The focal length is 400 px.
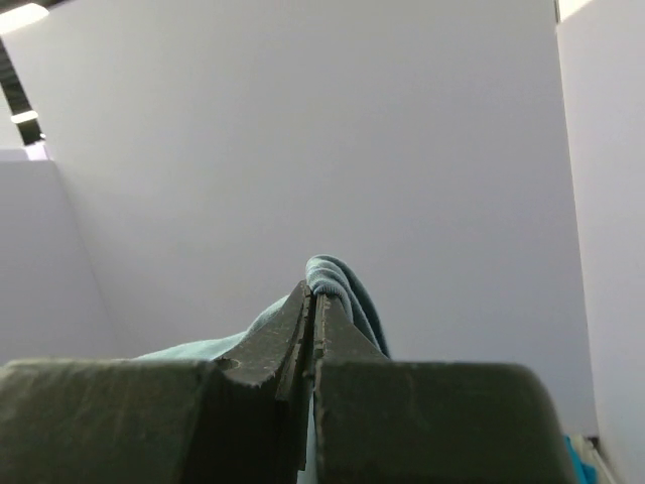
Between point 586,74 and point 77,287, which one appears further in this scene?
point 77,287

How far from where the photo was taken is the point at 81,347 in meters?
1.009

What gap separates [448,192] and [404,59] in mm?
285

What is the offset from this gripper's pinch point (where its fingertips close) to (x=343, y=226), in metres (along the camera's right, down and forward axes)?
(0.033, -0.050, 0.754)

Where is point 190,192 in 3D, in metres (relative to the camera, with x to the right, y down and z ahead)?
(-0.341, -0.117, 0.963)

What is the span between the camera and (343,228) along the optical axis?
2.967 feet

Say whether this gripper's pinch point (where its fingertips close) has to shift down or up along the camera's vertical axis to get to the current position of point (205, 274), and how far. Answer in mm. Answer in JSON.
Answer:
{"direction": "down", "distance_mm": 70}

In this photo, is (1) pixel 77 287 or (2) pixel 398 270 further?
(1) pixel 77 287

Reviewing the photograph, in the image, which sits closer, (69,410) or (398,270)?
(69,410)

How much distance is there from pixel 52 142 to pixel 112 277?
0.381m

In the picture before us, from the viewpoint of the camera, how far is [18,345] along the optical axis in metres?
0.861

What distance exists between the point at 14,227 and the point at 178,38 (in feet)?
1.876

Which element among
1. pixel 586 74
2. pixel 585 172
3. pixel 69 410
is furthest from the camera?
pixel 585 172

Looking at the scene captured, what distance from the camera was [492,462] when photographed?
2.9cm

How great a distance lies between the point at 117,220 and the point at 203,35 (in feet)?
1.674

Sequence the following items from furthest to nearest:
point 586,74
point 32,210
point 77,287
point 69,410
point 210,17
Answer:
point 77,287, point 32,210, point 210,17, point 586,74, point 69,410

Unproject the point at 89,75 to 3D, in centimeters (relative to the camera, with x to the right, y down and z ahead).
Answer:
(-58.8, -40.1, 95.2)

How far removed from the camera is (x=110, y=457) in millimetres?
29

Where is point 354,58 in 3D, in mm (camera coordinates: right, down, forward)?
(48, -376, 818)

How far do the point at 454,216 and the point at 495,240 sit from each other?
10.1 centimetres

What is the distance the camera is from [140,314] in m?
1.079

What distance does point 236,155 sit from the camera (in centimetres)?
91.8

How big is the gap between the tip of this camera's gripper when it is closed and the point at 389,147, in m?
0.738

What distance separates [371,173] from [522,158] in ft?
1.008

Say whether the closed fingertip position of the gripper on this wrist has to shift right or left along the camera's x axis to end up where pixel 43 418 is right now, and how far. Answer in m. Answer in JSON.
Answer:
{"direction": "left", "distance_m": 0.017}

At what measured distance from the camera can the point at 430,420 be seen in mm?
30

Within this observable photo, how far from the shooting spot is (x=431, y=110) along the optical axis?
81.0 cm
